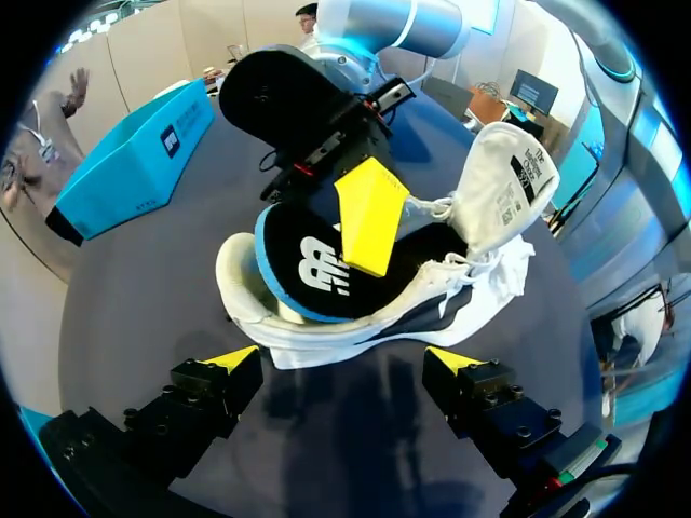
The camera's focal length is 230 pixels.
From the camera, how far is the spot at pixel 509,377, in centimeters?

6.5 cm

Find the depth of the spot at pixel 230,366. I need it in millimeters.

72 mm

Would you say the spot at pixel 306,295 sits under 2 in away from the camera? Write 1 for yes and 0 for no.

0

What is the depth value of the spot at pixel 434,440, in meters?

0.148 m

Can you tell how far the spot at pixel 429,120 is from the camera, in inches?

17.2 in

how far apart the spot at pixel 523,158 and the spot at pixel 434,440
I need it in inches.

9.0 in

